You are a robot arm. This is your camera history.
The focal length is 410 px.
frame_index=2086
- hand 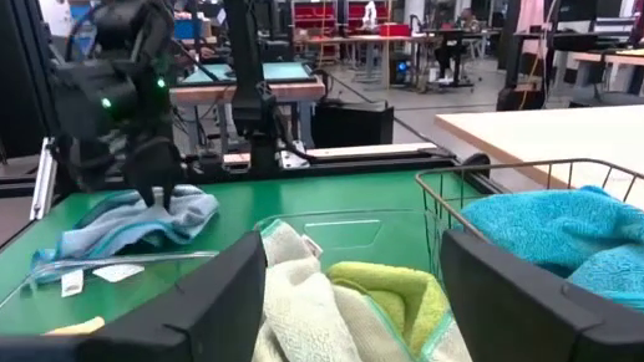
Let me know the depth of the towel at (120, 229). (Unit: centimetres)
51.4 centimeters, roughly.
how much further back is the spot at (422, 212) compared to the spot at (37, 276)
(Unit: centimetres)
The spot at (422, 212) is 14.9 centimeters farther back.
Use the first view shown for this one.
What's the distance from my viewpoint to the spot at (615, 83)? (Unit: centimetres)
Somewhere near 345.5 centimeters.
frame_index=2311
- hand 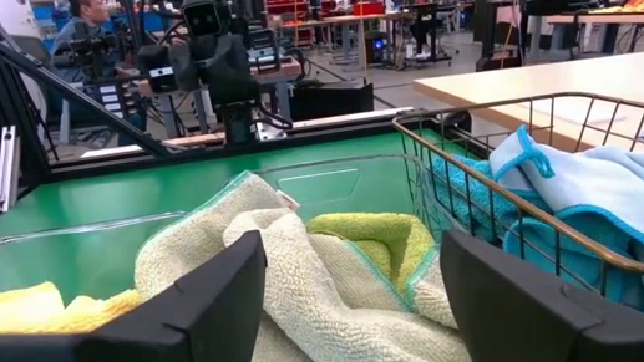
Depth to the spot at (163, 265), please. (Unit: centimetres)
The camera is 21.0 centimeters from the spot at (163, 265).
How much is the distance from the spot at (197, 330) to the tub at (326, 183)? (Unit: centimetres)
roughly 32.0 centimeters
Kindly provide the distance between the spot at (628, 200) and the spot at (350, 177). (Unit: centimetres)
Looks like 21.0 centimeters.
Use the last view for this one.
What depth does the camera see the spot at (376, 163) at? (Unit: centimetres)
The camera is 38.0 centimeters from the spot at (376, 163).
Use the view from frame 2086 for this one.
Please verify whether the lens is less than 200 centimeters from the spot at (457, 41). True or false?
False.
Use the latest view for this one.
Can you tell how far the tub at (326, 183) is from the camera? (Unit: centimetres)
It's roughly 37.8 centimeters from the lens.
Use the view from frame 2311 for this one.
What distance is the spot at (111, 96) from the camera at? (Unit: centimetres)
Roughly 212.3 centimeters from the viewpoint.
